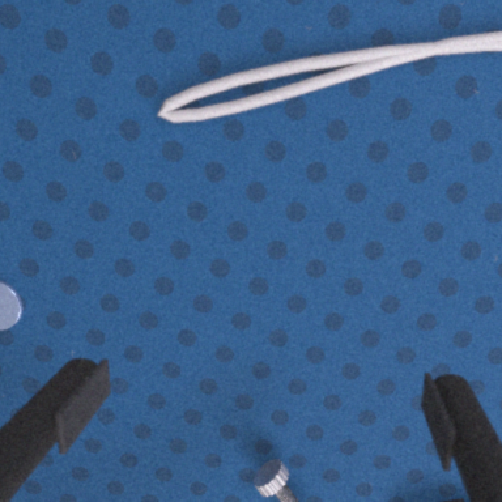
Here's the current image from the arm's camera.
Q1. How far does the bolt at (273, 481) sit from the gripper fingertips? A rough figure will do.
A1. 102 mm

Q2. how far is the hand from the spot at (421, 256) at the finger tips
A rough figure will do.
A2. 90 mm

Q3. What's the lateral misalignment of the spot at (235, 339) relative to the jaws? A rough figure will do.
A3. left by 20 mm

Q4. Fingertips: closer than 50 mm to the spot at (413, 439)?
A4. no

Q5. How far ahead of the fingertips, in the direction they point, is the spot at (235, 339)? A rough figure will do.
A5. 73 mm

